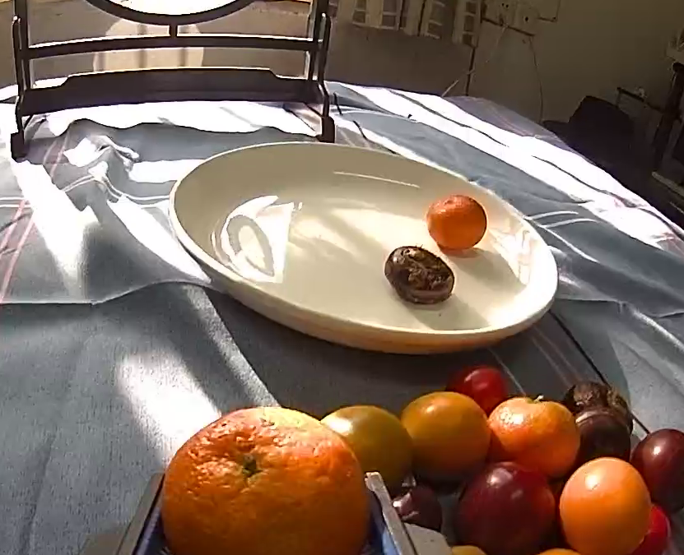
distance from camera to point (428, 551)? Give it in centimetres. No need to be exact. Answer: 8
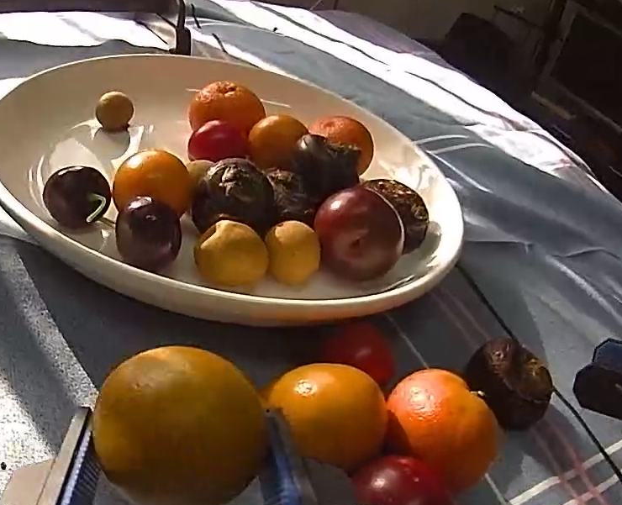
distance from camera to point (484, 464)? Give it in centimetres. No need to be exact. Answer: 15
